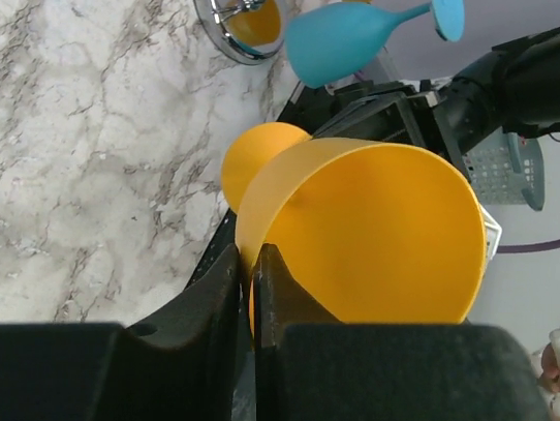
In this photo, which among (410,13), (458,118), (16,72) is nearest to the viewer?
(458,118)

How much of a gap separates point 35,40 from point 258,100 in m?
0.264

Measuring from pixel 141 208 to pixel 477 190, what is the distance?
771mm

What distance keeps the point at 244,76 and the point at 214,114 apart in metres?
0.075

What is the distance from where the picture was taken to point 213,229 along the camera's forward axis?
1.529 feet

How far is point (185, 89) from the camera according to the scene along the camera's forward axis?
44.2 cm

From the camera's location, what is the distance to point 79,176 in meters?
0.356

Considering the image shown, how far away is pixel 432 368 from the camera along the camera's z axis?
3.1cm

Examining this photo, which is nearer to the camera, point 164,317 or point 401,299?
point 164,317

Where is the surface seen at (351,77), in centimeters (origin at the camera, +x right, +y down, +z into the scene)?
(12.0, -22.4, 67.8)

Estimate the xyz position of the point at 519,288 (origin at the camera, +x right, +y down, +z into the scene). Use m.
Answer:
(0.920, 0.298, 1.575)

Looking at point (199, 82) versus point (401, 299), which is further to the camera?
point (199, 82)

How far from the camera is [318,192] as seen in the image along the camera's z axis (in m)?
0.203

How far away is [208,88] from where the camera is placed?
1.526 ft

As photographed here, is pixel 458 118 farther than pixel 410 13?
No

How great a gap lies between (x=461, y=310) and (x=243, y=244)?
0.275ft

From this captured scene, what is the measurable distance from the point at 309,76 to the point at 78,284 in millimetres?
322

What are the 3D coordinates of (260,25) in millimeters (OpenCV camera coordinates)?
(-24, -235, 508)

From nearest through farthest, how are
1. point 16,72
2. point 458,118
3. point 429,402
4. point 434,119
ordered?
point 429,402 < point 434,119 < point 458,118 < point 16,72

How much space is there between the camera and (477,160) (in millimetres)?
837

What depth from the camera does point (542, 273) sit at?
155.0cm

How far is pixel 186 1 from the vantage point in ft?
1.461

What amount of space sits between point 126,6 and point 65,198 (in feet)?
0.655
